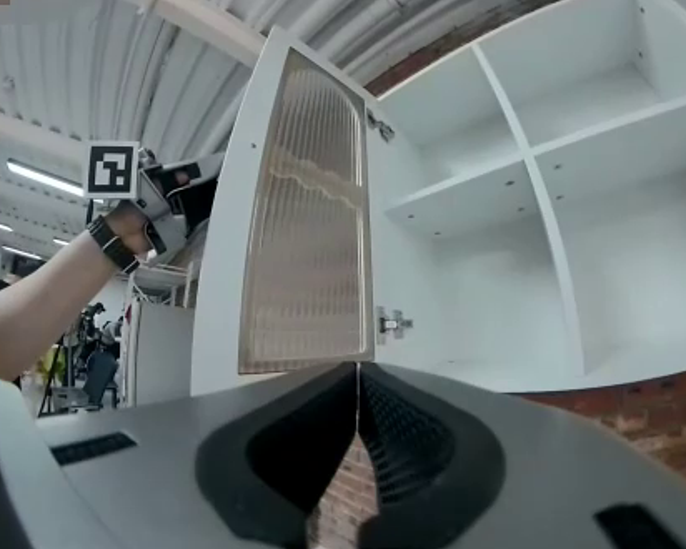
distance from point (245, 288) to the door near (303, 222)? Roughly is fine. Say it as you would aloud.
Five inches
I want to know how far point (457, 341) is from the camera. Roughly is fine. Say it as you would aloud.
Twenty-two inches
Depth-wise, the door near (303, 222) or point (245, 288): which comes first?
Point (245, 288)
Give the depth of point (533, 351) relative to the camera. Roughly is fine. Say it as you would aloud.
Seventeen inches
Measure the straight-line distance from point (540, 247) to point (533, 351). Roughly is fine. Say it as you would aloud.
Nine inches
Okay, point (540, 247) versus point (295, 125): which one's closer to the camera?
Point (295, 125)
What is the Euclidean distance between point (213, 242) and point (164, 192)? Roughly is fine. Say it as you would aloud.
Four inches
